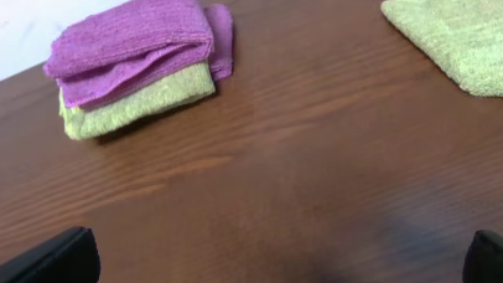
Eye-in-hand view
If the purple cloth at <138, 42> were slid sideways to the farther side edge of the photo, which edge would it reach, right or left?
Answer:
right
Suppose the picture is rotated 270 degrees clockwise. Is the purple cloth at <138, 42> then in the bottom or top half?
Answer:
bottom
